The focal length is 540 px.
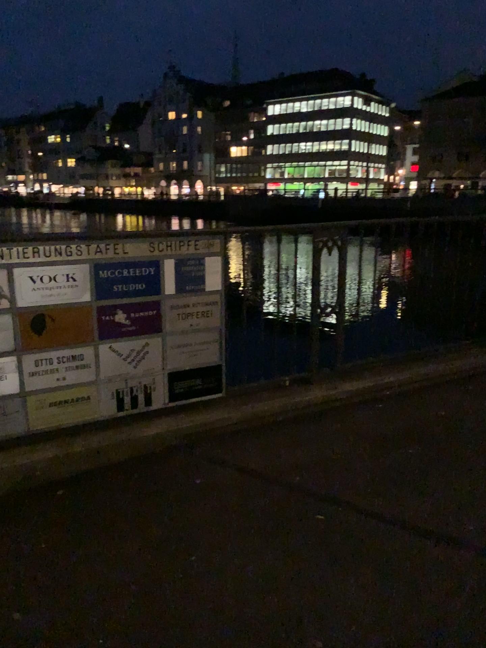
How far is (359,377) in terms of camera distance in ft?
11.7

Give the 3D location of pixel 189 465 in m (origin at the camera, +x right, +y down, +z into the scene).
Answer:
(-0.26, 0.74, 2.65)

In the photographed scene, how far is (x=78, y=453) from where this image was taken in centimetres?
264

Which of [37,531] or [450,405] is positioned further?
[450,405]

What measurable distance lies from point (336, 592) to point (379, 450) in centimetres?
106

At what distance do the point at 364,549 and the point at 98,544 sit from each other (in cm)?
102

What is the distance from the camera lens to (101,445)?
8.89ft

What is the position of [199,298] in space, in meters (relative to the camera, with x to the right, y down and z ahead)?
(-0.22, -0.10, 2.87)

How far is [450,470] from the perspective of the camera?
8.38 ft

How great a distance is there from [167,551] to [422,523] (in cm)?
102

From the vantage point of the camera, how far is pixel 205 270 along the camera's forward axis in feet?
9.34

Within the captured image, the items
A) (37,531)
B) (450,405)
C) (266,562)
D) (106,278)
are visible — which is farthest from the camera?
(450,405)

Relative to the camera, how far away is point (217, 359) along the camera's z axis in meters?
2.99

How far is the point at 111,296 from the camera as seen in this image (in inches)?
104

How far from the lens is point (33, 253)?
2434 millimetres

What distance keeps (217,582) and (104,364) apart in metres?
1.23

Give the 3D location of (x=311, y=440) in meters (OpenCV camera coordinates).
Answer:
(0.37, 0.67, 2.89)

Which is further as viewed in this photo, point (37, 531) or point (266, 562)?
point (37, 531)

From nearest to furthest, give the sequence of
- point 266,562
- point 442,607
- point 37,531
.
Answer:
point 442,607
point 266,562
point 37,531

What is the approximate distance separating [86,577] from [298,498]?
0.92 meters

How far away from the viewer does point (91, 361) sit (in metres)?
2.66

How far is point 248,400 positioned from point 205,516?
1.03 m
